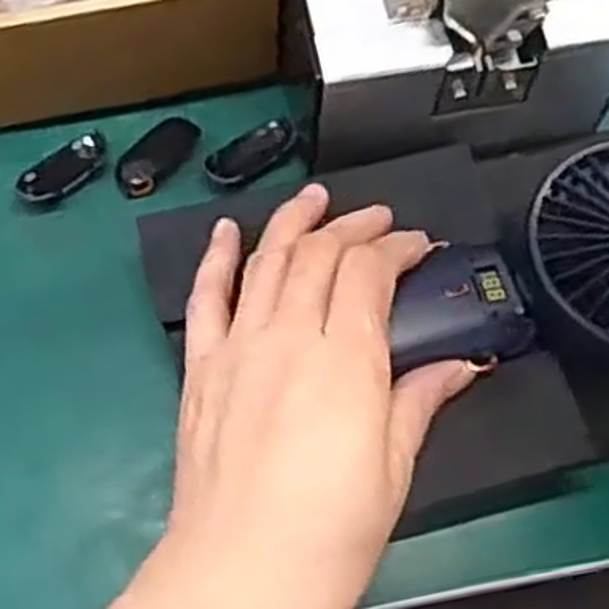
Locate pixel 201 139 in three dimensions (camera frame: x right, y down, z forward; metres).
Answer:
(-0.045, -0.072, 0.432)

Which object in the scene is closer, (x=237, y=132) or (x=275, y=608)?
(x=275, y=608)

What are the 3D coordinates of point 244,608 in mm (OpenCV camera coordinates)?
(-18, 88, 291)

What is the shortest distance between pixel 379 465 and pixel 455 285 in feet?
0.271

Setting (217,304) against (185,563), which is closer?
(185,563)

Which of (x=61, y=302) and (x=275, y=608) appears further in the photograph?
(x=61, y=302)

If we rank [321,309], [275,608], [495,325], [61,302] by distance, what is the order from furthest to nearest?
[61,302]
[495,325]
[321,309]
[275,608]

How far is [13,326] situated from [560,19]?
0.796ft

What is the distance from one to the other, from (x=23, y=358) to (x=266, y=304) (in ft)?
0.390

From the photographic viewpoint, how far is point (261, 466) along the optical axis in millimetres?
302

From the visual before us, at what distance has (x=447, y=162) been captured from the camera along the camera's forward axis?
39.7cm

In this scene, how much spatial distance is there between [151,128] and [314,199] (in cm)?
9.5

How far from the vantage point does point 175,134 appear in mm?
430

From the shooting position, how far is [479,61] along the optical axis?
0.363 meters

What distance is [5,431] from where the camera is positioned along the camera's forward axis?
1.264 feet

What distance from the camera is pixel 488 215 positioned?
15.37 inches

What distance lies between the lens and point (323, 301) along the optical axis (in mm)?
324

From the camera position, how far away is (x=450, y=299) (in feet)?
1.167

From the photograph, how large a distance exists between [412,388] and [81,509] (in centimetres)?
13.4

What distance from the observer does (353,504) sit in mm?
301

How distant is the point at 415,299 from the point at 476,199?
0.063 meters

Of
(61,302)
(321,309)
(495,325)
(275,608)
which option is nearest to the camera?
(275,608)

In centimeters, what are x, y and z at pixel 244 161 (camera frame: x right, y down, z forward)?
(-2.6, -6.1, 42.4)
